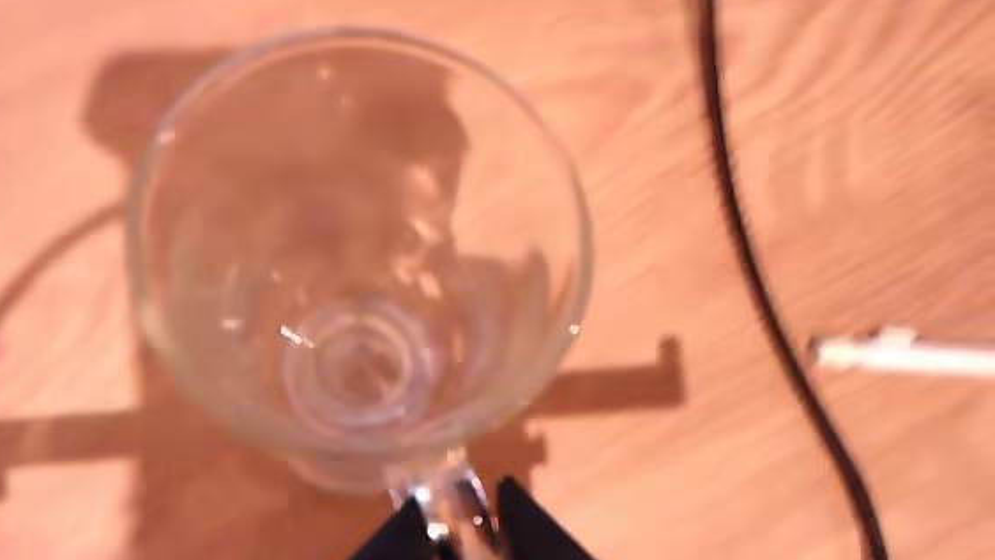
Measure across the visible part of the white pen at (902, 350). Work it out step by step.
Real span ≈ 1.4 cm
Endpoints: (901, 374), (904, 328)
Apparent span = √((904 − 901)² + (374 − 328)²) = 46 px
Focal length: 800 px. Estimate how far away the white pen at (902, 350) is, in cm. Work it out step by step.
Depth = focal length × real span ÷ apparent span = 800 × 1.4 ÷ 46 = 24.3 cm
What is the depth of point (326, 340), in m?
0.15
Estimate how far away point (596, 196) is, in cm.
23.9
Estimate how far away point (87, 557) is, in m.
0.21
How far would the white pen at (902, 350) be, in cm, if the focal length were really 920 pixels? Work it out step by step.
Depth = focal length × real span ÷ apparent span = 920 × 1.4 ÷ 46 = 28.0 cm
